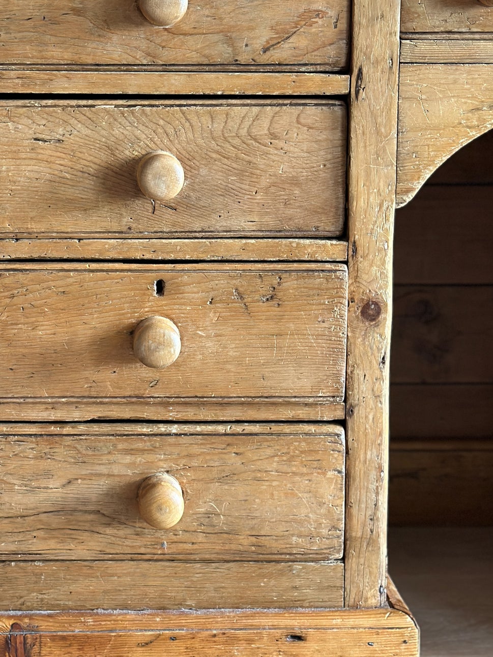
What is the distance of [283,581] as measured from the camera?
1050mm

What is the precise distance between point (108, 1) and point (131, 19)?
3 centimetres

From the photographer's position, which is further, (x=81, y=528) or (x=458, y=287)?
(x=458, y=287)

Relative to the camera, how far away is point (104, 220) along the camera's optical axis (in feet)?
3.20

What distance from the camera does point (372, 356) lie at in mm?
1018

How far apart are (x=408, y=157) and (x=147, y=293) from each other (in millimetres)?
322

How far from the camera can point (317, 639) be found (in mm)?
1042

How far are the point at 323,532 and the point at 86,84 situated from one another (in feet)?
1.83

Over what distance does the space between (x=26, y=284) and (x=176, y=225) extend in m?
0.17

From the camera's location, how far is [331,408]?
1023mm

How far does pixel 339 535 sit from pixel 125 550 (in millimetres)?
241

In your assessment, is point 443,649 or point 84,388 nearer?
point 84,388

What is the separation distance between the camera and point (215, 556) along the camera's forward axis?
1.04 metres

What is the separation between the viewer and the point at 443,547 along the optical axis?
1558 mm

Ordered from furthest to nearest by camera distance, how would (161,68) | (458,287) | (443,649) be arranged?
1. (458,287)
2. (443,649)
3. (161,68)

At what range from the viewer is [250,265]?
3.24 feet

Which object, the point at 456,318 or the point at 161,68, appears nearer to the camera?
the point at 161,68

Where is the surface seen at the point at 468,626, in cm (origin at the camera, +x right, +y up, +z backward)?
(31, -42, -131)

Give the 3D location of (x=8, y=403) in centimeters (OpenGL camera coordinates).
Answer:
(-26, -8, -100)

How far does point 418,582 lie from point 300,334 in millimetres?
612

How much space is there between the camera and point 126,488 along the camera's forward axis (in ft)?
3.34

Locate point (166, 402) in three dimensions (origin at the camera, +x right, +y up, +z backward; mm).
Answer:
(-89, -82, -1012)

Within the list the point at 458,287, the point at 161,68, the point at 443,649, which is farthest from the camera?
the point at 458,287
